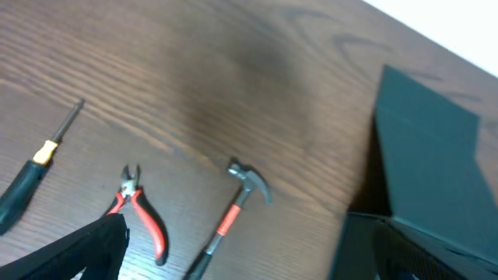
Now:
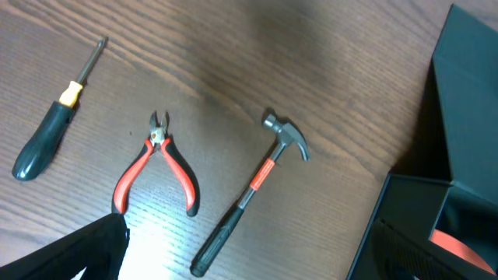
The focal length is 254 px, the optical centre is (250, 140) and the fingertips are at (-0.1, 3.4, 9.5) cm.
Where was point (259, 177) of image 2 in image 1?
[225, 223]
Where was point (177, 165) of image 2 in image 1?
[146, 215]
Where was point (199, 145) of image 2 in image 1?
[168, 195]
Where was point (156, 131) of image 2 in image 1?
[127, 183]
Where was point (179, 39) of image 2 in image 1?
[150, 99]
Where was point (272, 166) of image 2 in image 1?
[238, 211]
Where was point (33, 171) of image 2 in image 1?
[1, 229]
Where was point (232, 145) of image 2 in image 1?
[199, 193]
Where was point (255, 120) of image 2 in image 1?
[221, 168]
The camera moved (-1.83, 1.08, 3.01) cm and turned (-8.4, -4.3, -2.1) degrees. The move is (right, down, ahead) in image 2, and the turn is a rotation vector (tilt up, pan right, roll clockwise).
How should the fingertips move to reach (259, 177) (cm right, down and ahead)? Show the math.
In image 1: (225, 223)
Lens distortion: small
Without the rotation = (225, 223) rotated by (8.4, 4.3, 2.1) degrees = (242, 183)
Parallax in x = 242 - 259 = -17 px
Pixels from centre = 242 - 250 = -8 px
Depth = (focal length * move right - pixels from centre * move ahead) / parallax = (254 * (-1.83) - (-8) * 3.01) / (-17) = (-464.82 - (-24.08)) / (-17) = -440.74 / (-17) = 25.9 cm
Right of the camera = (x - centre x) * depth / focal length = (259 - 250) * 25.9 / 254 = 0.9 cm
Down from the camera = (y - centre y) * depth / focal length = (177 - 140) * 25.9 / 254 = 3.8 cm
From the fingertips = (right, down, depth) - fingertips = (0.9, 3.8, 25.9) - (-0.1, 3.4, 9.5) = (1.0, 0.4, 16.4) cm
Between the fingers? no
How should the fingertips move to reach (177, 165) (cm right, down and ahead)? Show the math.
In image 1: (146, 215)
Lens distortion: small
Without the rotation = (146, 215) rotated by (8.4, 4.3, 2.1) degrees = (169, 171)
Parallax in x = 169 - 177 = -8 px, too small to triangulate
Depth ≈ 25.3 cm
Right of the camera = (x - centre x) * depth / focal length = (177 - 250) * 25.3 / 254 = -7.3 cm
Down from the camera = (y - centre y) * depth / focal length = (165 - 140) * 25.3 / 254 = 2.5 cm
From the fingertips = (right, down, depth) - fingertips = (-7.3, 2.5, 25.3) - (-0.1, 3.4, 9.5) = (-7.2, -0.9, 15.8) cm
Between the fingers? no
